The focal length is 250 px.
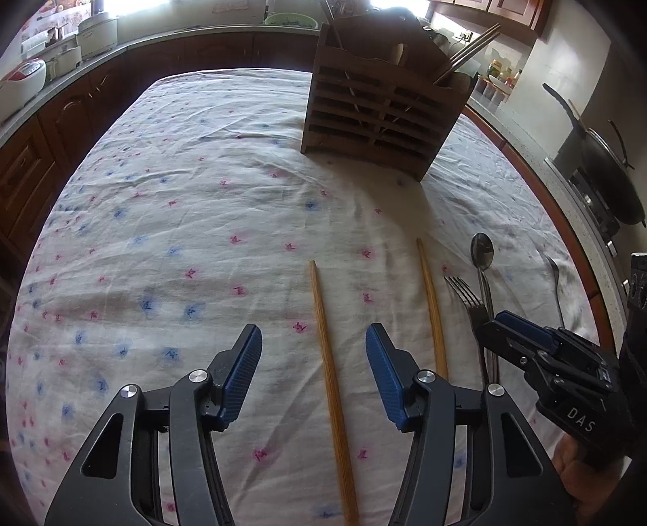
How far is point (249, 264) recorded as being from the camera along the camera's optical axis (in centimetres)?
16.4

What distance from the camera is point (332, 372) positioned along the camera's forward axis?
13.7 cm

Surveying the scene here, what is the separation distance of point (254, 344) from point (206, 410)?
0.043 m

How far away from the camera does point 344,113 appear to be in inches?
8.04

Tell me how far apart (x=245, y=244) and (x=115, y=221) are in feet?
0.403

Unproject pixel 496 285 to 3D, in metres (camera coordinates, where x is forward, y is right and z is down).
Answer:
(0.198, 0.185, 0.020)

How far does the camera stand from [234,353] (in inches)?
3.55

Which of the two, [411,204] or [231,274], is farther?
[411,204]

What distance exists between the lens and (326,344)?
14.4 centimetres

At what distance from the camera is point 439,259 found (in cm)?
19.9

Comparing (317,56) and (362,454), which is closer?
(362,454)

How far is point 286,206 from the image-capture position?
19.7 cm

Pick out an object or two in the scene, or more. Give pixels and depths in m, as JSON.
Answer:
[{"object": "cloth-covered bench", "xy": [161, 210], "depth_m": 0.175}]

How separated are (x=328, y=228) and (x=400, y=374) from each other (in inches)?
5.27

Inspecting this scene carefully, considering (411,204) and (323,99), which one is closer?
(323,99)

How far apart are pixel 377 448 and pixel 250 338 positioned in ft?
0.332

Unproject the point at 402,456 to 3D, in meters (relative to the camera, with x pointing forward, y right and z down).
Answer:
(0.113, 0.056, 0.117)

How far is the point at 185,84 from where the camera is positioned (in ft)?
1.085
